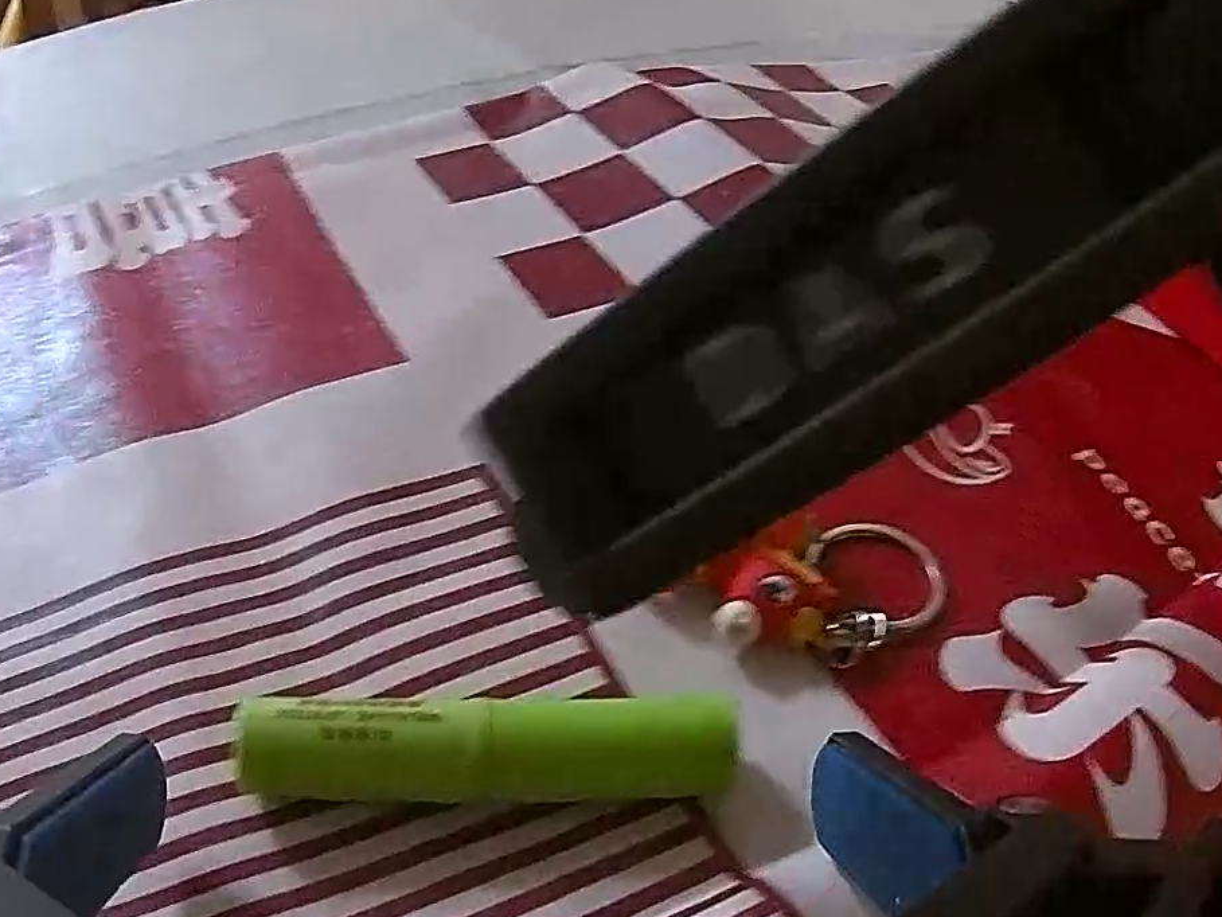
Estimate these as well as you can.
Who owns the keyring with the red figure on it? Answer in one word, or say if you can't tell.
Unknown
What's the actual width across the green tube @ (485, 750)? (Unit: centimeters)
1.7 cm
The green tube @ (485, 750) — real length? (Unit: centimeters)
8.0 cm
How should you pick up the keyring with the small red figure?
Grip it gently by the metal ring
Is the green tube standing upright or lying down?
Lying on its side
